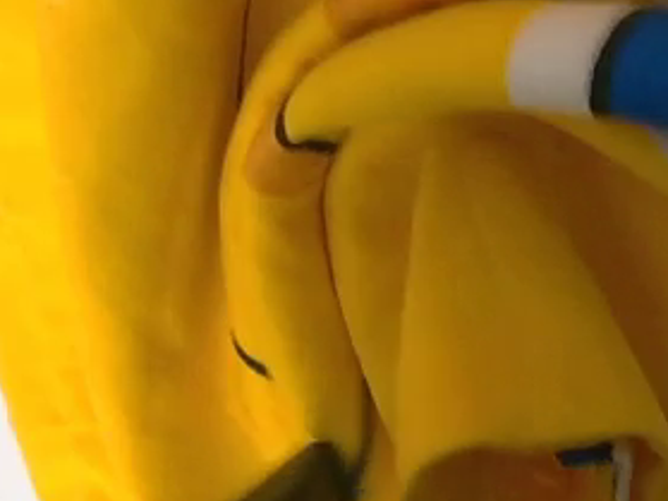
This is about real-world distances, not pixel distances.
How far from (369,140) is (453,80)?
0.051 feet

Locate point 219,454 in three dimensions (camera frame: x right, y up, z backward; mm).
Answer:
(-18, -34, -157)

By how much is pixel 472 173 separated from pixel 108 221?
57 mm

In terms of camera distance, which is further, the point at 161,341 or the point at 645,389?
the point at 161,341

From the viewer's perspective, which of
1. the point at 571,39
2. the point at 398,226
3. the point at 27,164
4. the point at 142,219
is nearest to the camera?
the point at 571,39

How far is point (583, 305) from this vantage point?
0.338 feet

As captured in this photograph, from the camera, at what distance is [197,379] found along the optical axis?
15.1cm

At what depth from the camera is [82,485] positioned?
0.240m

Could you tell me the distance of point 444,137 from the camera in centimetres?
11.2

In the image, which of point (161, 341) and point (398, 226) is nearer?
point (398, 226)

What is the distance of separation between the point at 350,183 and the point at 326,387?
0.102 ft

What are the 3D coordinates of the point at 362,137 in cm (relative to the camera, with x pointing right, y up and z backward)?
(0.4, 1.3, -11.5)

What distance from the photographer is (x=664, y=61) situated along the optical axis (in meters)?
0.088

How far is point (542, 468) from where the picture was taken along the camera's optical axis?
4.28 inches

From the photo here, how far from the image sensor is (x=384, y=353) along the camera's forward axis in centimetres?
12.3

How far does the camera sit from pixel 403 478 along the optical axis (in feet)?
0.358

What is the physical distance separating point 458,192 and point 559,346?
2.2 cm

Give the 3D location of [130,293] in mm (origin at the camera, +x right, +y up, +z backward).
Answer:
(-29, -7, -144)

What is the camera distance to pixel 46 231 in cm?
22.4

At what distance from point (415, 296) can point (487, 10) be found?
0.108 feet

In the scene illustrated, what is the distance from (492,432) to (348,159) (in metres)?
0.039

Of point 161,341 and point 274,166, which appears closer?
point 274,166

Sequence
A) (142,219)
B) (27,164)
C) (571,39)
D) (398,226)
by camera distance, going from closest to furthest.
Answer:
(571,39) < (398,226) < (142,219) < (27,164)
